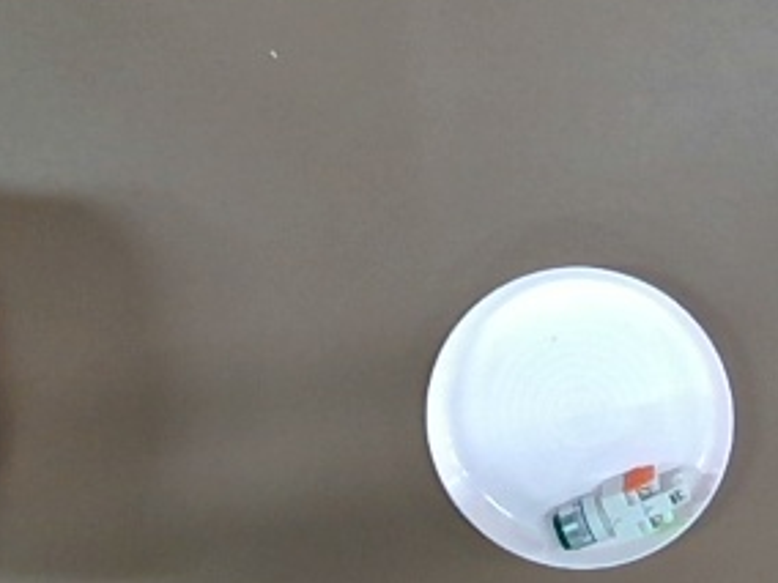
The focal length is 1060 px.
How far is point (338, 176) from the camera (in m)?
0.66
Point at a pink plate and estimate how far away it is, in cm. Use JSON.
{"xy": [576, 390], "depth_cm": 64.6}
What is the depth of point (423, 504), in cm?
66.8
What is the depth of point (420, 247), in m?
0.65
